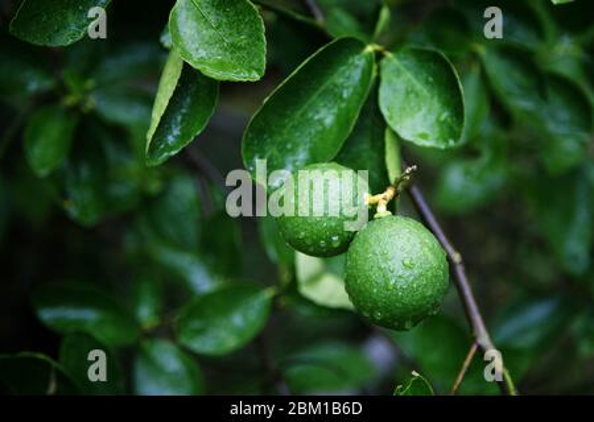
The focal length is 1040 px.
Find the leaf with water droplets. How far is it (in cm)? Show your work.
Pixel: (312, 108)
Edge pixels: (251, 172), (367, 50)
Size in the image = √((367 - 251)² + (172 - 50)²) = 168 px
Actual size ≈ 6.7 cm
Depth = focal length · actual size / size in the image = 1040 · 6.7 / 168 = 41.5 cm
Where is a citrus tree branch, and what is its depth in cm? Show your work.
Pixel: (461, 286)
Edge pixels: (416, 186), (511, 394)
Size in the image = √((511 - 416)² + (394 - 186)²) = 229 px
Actual size ≈ 9.2 cm
Depth = focal length · actual size / size in the image = 1040 · 9.2 / 229 = 41.8 cm
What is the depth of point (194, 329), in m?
0.527
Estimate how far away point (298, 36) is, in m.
0.479
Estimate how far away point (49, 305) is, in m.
0.528
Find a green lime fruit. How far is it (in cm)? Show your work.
Pixel: (396, 272)
Edge pixels: (388, 216), (404, 329)
Size in the image = √((404 - 388)² + (329 - 216)²) = 114 px
Actual size ≈ 4.1 cm
Depth = focal length · actual size / size in the image = 1040 · 4.1 / 114 = 37.4 cm
